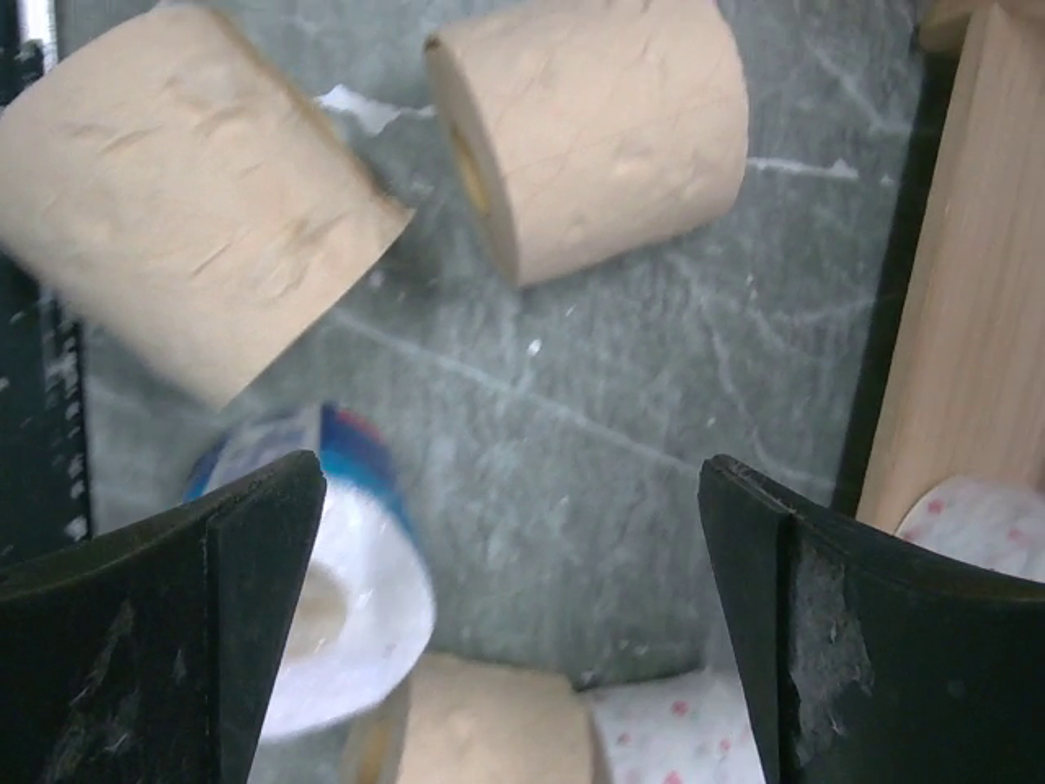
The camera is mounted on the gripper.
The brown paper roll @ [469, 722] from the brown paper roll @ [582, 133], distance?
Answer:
0.277m
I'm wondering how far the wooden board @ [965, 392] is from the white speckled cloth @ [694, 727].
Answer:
Looks like 0.258m.
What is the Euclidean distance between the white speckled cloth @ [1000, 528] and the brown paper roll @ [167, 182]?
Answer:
Close to 0.426m.
